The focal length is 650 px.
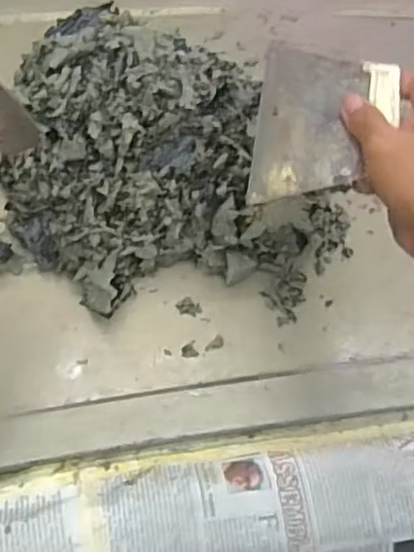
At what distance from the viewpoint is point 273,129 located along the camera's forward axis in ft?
1.576

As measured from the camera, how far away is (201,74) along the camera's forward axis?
1.938 ft

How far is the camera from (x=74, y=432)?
499 mm

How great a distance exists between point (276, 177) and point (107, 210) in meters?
0.145

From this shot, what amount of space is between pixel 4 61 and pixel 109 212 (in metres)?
0.243

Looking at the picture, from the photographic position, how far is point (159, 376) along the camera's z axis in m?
0.518

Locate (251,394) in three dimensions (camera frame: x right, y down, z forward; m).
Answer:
(0.034, 0.091, 0.526)

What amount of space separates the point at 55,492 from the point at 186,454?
100 mm

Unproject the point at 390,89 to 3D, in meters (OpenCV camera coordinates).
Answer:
(0.133, -0.136, 0.470)

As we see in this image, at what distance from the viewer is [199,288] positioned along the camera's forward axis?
55.2 cm

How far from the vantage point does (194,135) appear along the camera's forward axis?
0.554 m

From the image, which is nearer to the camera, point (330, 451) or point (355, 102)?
point (355, 102)

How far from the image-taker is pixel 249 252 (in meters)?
0.558

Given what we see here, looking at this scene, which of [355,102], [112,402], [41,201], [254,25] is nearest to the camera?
[355,102]

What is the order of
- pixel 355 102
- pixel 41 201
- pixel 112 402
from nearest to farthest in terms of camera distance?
pixel 355 102
pixel 112 402
pixel 41 201

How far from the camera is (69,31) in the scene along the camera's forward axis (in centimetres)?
57.2

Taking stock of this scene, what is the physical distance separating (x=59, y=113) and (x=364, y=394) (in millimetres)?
336

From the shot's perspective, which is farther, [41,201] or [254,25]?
[254,25]

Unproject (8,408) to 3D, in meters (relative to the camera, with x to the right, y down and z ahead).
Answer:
(-0.154, 0.102, 0.504)

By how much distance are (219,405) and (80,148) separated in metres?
0.236

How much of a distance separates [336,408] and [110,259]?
0.211 metres

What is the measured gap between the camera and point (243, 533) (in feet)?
1.589

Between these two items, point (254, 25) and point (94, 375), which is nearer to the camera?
point (94, 375)
